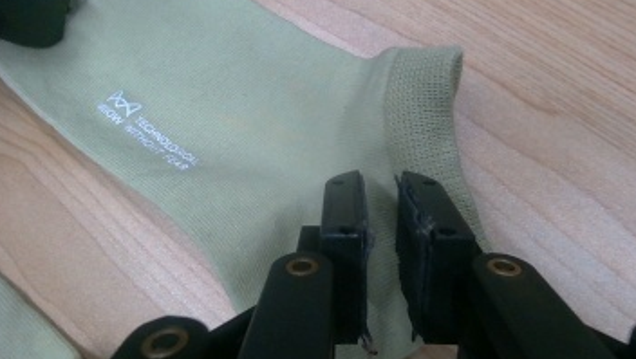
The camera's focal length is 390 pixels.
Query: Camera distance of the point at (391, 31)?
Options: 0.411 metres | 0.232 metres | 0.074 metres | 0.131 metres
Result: 0.131 metres
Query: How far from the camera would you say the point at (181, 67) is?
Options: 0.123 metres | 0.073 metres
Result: 0.123 metres
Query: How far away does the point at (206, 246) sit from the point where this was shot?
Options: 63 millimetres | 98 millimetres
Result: 98 millimetres
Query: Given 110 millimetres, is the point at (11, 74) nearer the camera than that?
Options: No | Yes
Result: No
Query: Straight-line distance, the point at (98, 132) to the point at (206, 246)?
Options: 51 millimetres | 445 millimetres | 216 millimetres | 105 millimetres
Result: 51 millimetres
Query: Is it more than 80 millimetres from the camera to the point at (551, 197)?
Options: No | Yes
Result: Yes
